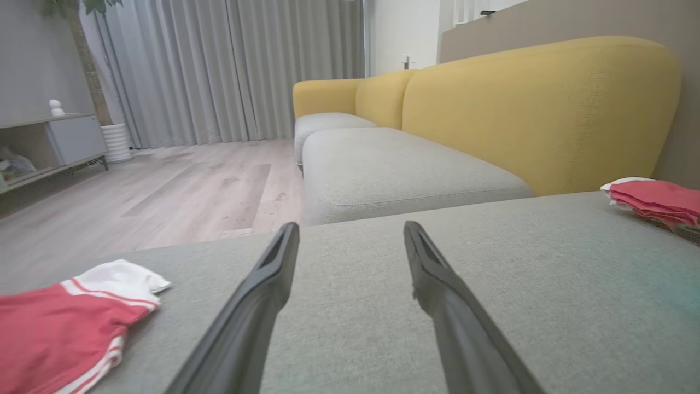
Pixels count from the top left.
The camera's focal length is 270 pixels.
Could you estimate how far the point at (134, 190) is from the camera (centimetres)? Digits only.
174.7
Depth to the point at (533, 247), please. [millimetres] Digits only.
310
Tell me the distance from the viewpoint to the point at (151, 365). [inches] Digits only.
7.6
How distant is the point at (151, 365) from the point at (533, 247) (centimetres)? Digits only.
39.0
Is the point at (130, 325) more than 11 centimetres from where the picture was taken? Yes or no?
Yes.
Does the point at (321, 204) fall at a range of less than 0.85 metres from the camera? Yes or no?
Yes.
